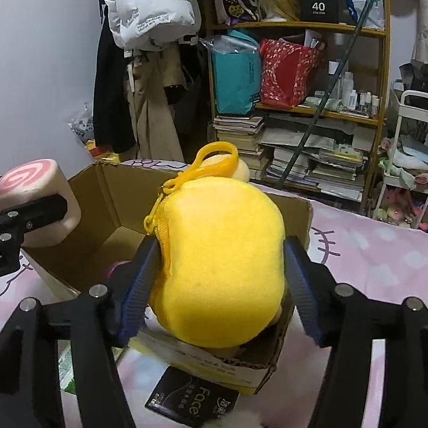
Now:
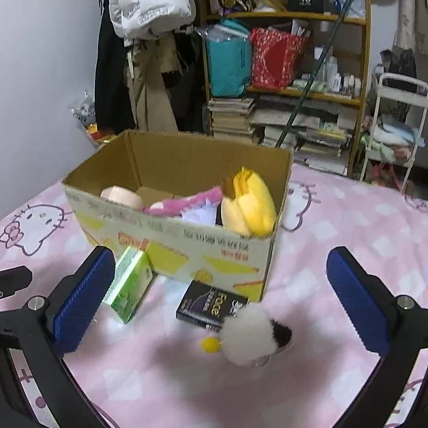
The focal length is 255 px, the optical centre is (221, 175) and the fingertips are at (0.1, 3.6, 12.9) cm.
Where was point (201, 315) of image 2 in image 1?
[175, 413]
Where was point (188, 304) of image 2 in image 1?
[160, 398]
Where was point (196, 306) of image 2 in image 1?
[170, 402]
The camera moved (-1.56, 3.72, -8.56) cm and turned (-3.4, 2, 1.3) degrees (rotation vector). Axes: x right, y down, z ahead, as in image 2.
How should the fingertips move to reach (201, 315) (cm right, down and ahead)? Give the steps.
In image 1: (175, 413)
Lens distortion: too large to triangulate
Estimated depth ≈ 22.2 cm
Right of the camera ≈ -2.0 cm
Down from the camera ≈ 13.7 cm
Offset = (right, down, depth) − fingertips = (-2.0, 13.7, 22.2) − (0.1, 3.6, 12.9) = (-2.1, 10.1, 9.3) cm
Between the fingers? no
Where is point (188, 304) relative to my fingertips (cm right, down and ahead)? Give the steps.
In image 1: (160, 398)
Lens distortion: too large to triangulate
Estimated depth ≈ 23.0 cm
Right of the camera ≈ -3.3 cm
Down from the camera ≈ 12.8 cm
Offset = (right, down, depth) − fingertips = (-3.3, 12.8, 23.0) − (0.1, 3.6, 12.9) = (-3.4, 9.2, 10.1) cm
Between the fingers? no
